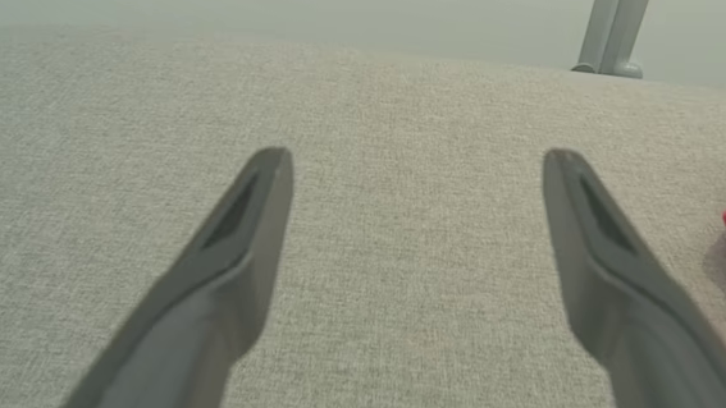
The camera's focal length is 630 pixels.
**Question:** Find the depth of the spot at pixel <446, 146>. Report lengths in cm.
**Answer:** The camera is 34.5 centimeters from the spot at pixel <446, 146>.

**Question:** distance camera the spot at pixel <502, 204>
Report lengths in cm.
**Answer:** 30.8 centimeters, roughly.

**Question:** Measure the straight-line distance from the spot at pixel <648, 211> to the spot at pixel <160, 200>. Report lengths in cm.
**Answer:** About 23.9 centimeters, straight-line.

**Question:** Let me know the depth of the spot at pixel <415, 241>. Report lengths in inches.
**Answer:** It's 11.2 inches away.

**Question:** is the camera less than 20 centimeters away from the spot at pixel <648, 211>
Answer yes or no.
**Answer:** No

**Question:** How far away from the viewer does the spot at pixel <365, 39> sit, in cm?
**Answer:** 78.3 centimeters or so.

